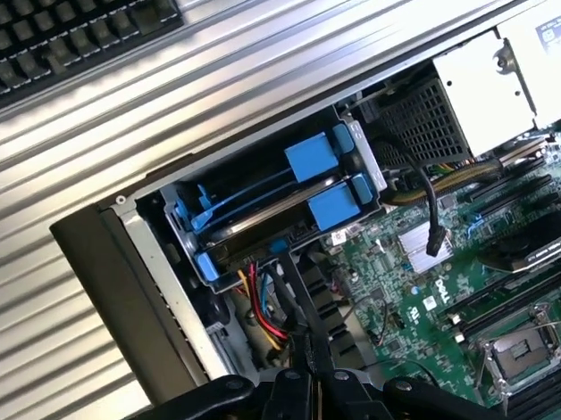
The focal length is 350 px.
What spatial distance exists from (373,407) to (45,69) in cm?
36.6

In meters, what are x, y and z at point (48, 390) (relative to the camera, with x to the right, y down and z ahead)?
(-0.238, 0.185, 0.354)

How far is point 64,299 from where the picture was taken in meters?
0.351

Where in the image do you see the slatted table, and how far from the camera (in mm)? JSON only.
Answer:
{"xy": [218, 94], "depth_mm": 357}

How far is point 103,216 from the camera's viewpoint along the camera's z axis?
182mm

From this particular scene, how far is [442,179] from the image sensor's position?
278 mm

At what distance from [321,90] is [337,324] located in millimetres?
233

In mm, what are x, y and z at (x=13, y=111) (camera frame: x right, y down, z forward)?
(-256, -94, 335)

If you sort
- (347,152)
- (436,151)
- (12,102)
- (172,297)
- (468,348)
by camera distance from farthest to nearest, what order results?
(468,348), (12,102), (436,151), (347,152), (172,297)

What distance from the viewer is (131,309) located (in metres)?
0.187

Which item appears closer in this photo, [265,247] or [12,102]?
[265,247]

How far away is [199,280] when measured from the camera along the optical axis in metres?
0.209

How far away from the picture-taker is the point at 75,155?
1.131 ft

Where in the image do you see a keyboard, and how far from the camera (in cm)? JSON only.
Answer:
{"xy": [76, 32], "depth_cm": 30.4}

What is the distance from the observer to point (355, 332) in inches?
14.74

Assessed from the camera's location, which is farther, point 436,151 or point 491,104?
point 436,151

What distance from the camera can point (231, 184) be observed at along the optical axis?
0.797ft

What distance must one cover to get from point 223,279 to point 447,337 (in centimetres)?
28.3

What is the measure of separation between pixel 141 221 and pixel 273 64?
0.244 m
